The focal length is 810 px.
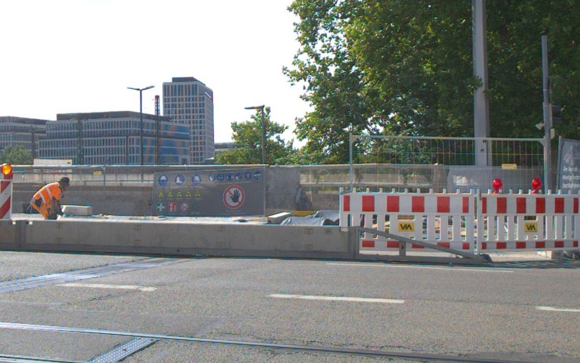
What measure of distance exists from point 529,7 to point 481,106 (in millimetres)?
2783

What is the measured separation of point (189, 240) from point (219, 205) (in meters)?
9.68

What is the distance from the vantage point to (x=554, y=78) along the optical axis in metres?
20.4

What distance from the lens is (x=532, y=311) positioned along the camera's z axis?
8272mm

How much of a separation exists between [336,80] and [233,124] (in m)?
39.8

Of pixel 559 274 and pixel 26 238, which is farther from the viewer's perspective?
pixel 26 238

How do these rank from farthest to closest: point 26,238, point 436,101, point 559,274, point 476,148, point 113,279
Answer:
point 436,101 > point 476,148 > point 26,238 > point 559,274 > point 113,279

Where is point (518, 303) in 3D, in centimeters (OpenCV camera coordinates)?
(243, 123, 886)

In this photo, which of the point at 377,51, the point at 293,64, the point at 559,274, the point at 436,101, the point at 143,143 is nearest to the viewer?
the point at 559,274

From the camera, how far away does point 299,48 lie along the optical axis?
29.9 metres

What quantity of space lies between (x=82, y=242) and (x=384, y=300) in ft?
23.2

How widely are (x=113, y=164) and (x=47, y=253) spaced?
1075 centimetres

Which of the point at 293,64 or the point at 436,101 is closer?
the point at 436,101

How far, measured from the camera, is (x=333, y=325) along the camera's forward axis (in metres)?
7.57

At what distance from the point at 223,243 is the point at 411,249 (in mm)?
3434

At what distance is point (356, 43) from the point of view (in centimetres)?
2406

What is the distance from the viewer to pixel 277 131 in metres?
69.3

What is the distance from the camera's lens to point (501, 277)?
35.6 feet

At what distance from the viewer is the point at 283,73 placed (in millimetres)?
28372

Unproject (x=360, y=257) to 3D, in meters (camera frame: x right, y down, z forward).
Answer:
(1.12, 1.15, 13.10)

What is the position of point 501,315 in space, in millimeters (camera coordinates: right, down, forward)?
(2035, 1220, 8018)

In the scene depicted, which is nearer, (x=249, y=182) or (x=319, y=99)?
(x=249, y=182)

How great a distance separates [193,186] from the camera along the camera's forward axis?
2370 cm
